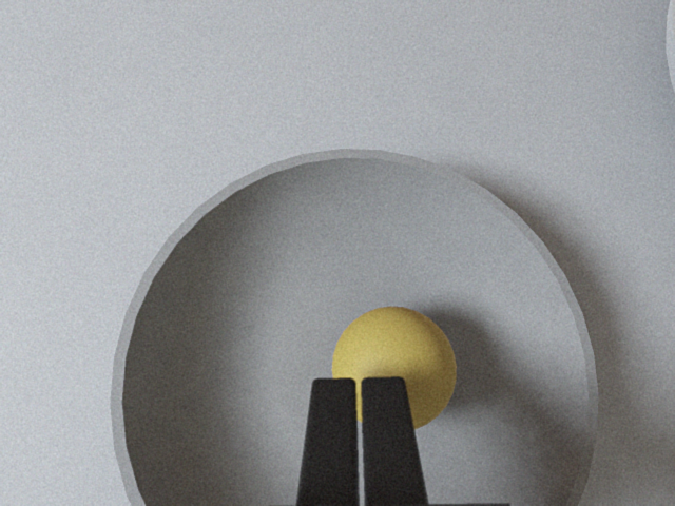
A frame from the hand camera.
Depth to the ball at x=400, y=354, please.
As far as I can tell, the ball at x=400, y=354 is 12.3 centimetres from the camera.

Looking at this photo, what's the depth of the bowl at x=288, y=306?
From where the picture was taken, the bowl at x=288, y=306 is about 15.8 centimetres away.

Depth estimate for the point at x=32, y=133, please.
The camera depth at the point at x=32, y=133 is 16.7 centimetres.

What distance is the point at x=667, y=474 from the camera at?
From the lens, the point at x=667, y=474 is about 16.1 centimetres away.

